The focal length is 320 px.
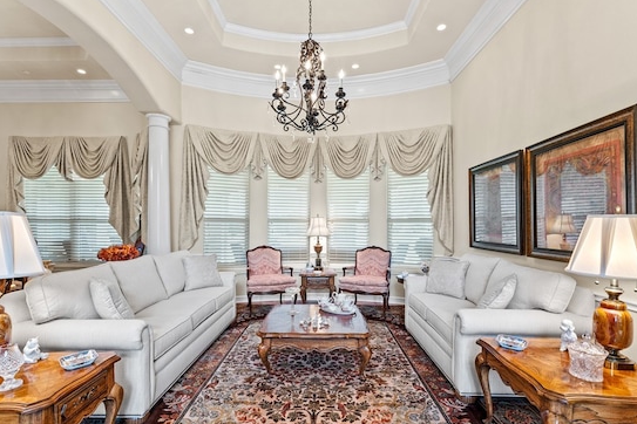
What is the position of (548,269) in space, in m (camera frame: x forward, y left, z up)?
(3.03, -2.14, -0.55)

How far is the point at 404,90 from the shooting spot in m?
5.54

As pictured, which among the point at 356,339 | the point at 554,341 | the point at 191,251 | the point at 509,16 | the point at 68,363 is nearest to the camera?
the point at 68,363

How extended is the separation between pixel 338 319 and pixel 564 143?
99.9 inches

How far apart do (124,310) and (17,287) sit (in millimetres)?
3032

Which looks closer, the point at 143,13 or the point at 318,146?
the point at 143,13

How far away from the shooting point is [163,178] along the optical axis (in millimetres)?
4945

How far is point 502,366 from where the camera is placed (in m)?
1.94

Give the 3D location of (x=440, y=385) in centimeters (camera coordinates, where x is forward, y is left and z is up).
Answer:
(273, -105, -150)

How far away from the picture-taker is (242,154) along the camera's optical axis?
5.52m

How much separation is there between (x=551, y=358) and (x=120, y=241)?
597 cm

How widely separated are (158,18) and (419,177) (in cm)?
433

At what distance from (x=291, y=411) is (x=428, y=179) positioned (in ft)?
13.3

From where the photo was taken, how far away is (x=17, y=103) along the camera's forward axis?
5.57 metres

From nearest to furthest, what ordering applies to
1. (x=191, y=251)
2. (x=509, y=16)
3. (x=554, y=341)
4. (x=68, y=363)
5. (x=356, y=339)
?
(x=68, y=363) < (x=554, y=341) < (x=356, y=339) < (x=509, y=16) < (x=191, y=251)

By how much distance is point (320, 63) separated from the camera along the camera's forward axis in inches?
146

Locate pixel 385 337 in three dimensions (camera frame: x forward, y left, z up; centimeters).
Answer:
(390, -82, -154)

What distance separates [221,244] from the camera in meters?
5.59

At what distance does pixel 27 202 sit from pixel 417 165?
260 inches

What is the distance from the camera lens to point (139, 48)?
4.17 metres

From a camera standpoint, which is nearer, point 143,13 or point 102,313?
point 102,313

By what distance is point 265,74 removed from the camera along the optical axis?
5540mm

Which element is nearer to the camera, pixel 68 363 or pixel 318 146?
pixel 68 363
